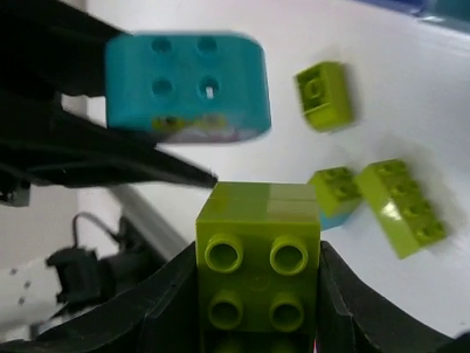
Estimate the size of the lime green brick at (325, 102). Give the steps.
Actual size ≈ 4.9 cm
Edges: (317, 64), (332, 129)
Apparent size = √((332 - 317)² + (129 - 64)²) = 67 px
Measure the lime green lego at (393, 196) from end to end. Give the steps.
Actual size ≈ 6.3 cm
Edges: (374, 163), (424, 247)
Apparent size = √((424 - 374)² + (247 - 163)²) = 98 px
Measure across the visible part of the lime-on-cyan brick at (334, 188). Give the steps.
Actual size ≈ 4.2 cm
Edges: (329, 169), (343, 220)
Apparent size = √((343 - 329)² + (220 - 169)²) = 53 px
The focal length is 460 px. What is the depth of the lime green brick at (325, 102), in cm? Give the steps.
Distance from the camera = focal length × actual size / apparent size = 460 × 4.9 / 67 = 33.6 cm
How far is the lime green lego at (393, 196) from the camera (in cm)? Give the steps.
Distance from the camera = focal length × actual size / apparent size = 460 × 6.3 / 98 = 29.6 cm
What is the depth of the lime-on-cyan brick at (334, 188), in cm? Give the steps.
Distance from the camera = focal length × actual size / apparent size = 460 × 4.2 / 53 = 36.5 cm
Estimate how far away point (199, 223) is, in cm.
11.4
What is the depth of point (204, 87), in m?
0.164
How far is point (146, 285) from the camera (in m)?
0.102
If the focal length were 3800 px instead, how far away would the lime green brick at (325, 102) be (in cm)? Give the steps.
Distance from the camera = focal length × actual size / apparent size = 3800 × 4.9 / 67 = 277.9 cm
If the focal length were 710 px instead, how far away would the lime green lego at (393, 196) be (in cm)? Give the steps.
Distance from the camera = focal length × actual size / apparent size = 710 × 6.3 / 98 = 45.6 cm
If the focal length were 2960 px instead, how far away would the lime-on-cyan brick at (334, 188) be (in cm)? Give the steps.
Distance from the camera = focal length × actual size / apparent size = 2960 × 4.2 / 53 = 234.6 cm
